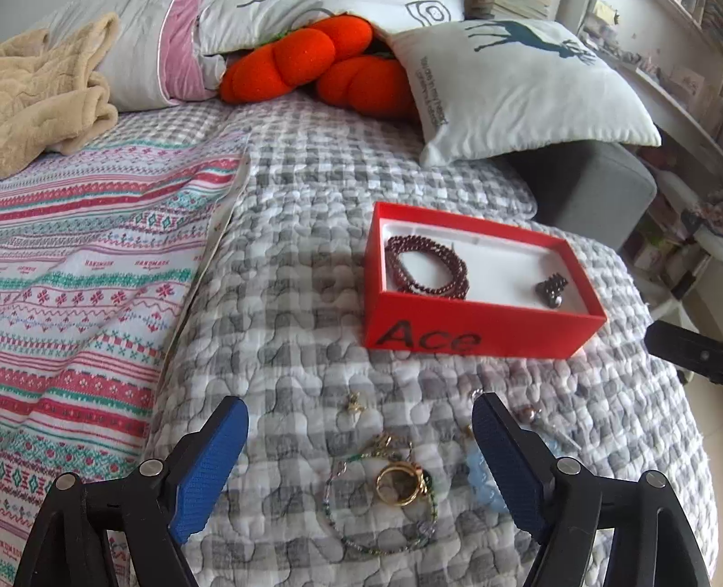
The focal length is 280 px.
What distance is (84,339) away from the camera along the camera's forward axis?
22.7 centimetres

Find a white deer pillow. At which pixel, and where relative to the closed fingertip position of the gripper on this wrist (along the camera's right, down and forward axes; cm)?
(524, 81), offset (23.0, -35.0, 22.5)

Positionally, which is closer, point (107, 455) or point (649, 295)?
point (107, 455)

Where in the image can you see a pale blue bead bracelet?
(481, 479)

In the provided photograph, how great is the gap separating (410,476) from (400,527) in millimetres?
31

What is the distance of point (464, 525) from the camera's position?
0.503ft

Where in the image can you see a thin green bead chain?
(384,549)

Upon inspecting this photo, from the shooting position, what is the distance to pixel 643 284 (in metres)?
0.919

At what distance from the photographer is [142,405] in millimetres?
219

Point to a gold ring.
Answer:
(400, 486)

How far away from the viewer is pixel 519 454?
7.1 centimetres

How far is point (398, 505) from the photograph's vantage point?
0.158 m

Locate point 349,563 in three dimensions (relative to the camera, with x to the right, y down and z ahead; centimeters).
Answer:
(-0.7, 13.2, 13.2)

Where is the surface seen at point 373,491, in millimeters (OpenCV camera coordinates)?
(6, 102, 162)

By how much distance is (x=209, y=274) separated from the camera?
0.266m

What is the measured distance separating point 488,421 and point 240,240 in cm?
26.1

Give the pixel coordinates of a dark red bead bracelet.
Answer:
(425, 267)

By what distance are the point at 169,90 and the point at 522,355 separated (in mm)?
810

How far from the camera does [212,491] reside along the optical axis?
7.7 cm

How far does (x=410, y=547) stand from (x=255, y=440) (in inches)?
4.12

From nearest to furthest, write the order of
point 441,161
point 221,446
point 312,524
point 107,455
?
point 221,446 → point 312,524 → point 107,455 → point 441,161

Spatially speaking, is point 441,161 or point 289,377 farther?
point 441,161

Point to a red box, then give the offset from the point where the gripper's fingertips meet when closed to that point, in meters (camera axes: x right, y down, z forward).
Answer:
[479,337], offset (0.080, -0.012, 0.087)
